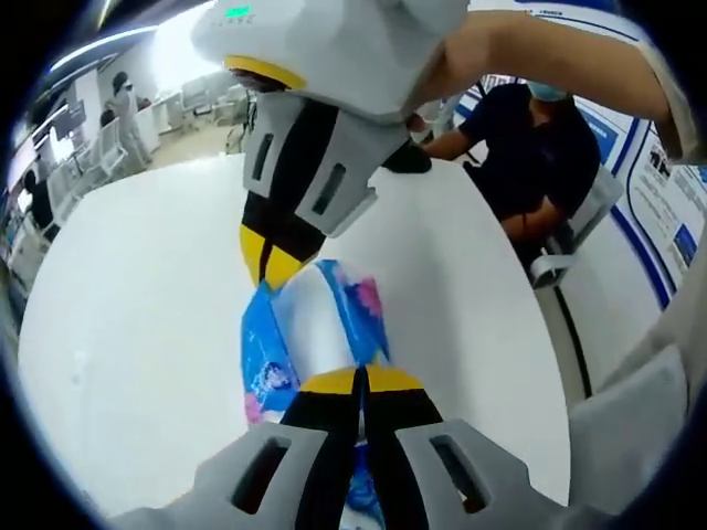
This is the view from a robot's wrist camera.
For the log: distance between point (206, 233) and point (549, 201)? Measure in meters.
Best guess: 0.802 m.
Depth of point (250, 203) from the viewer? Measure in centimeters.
Depth: 11.7 cm.
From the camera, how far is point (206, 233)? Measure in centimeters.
Approximately 24.9 cm.
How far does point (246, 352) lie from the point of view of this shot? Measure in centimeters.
It's about 13.0 cm away.
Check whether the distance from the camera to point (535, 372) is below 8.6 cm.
No
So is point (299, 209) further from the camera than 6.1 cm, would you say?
Yes
